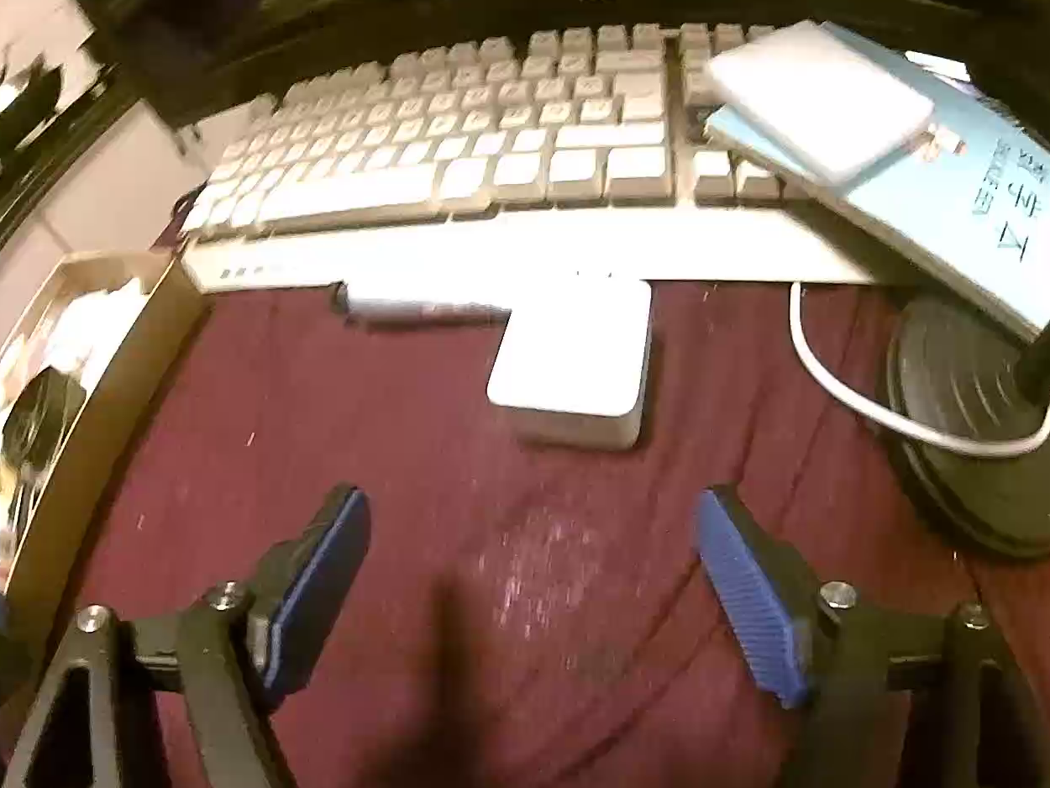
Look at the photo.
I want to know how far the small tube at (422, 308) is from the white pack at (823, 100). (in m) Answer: 0.176 metres
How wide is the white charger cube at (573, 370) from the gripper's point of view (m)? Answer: 0.046 metres
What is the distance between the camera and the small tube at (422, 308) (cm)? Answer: 19.7 centimetres
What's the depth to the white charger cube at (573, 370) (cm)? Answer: 15.2 centimetres
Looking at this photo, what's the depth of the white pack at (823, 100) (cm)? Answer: 15.7 centimetres
